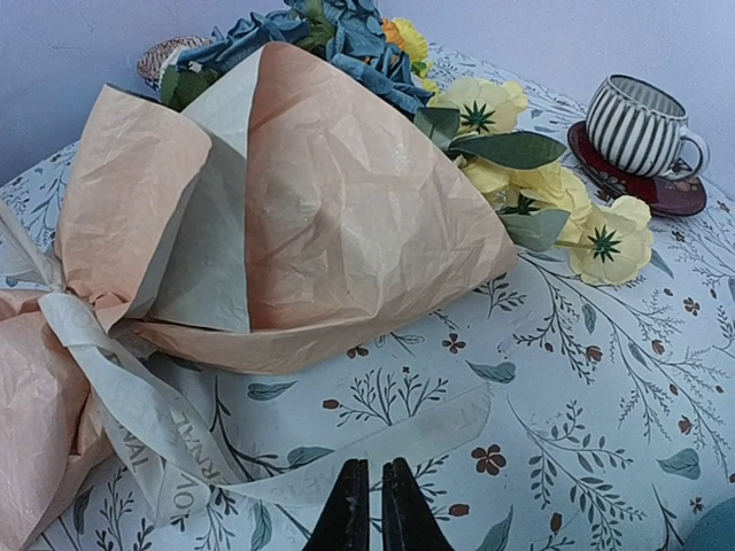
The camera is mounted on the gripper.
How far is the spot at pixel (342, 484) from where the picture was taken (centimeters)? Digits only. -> 7.7
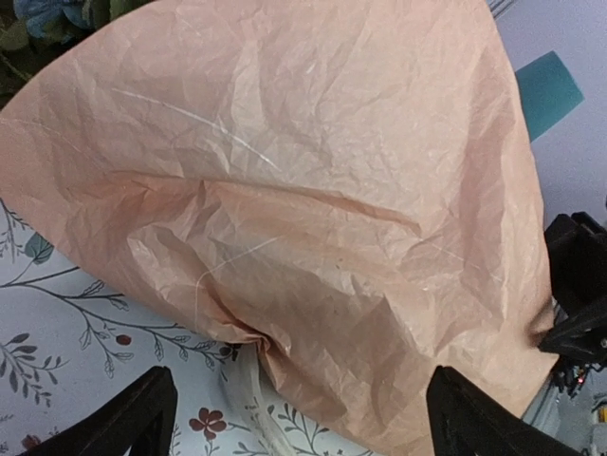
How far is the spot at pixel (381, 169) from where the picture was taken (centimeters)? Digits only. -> 13.9
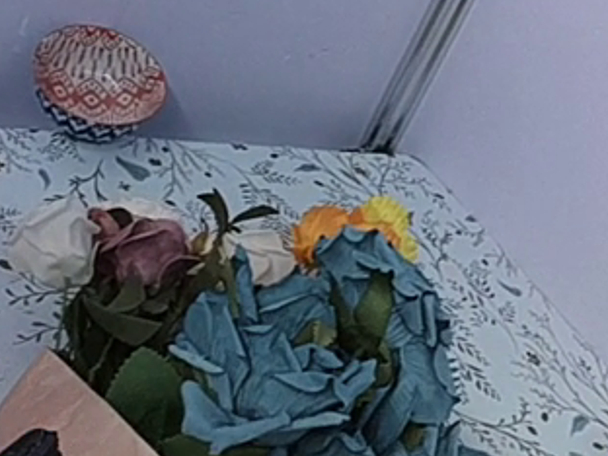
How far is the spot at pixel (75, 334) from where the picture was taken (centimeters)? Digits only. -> 29.4
